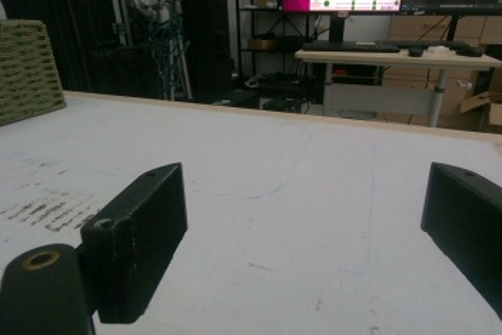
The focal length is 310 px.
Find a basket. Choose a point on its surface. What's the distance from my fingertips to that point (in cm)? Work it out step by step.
Where the fingertips would meet: pixel (300, 180), depth ≈ 11.2 cm
Basket: pixel (12, 70), depth ≈ 39.6 cm
Ahead = object depth - fingertip depth = 39.6 - 11.2 = 28.4 cm
Right of the fingertips ≈ -34.7 cm
Down from the fingertips ≈ -12.4 cm
Straight-line distance = √(ahead² + right² + down²) = √(28.4² + (-34.7)² + (-12.4)²) = 46.5 cm
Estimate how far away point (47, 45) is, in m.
0.43
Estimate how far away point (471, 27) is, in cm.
199.6
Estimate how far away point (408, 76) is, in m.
2.25
